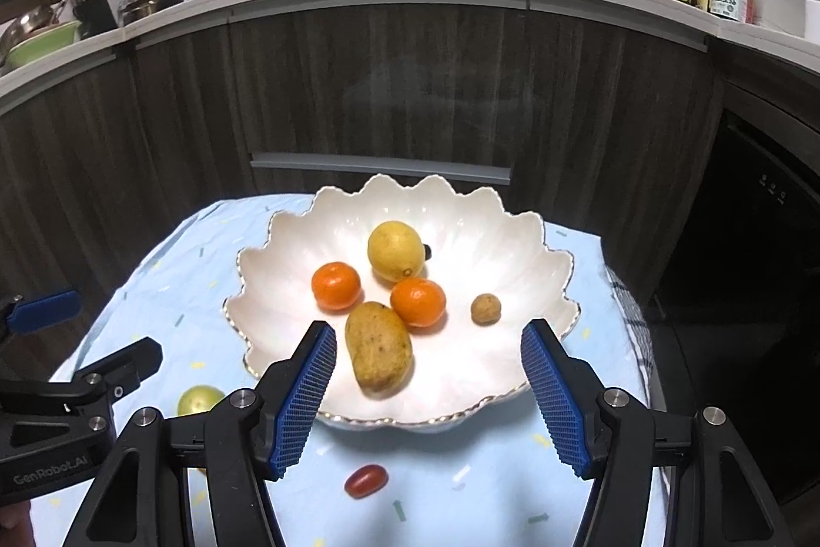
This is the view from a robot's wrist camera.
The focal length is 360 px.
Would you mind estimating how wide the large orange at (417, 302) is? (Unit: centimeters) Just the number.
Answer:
4.5
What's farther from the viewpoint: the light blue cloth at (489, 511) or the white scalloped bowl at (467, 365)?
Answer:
white scalloped bowl
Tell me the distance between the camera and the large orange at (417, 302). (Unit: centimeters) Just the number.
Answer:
28.7
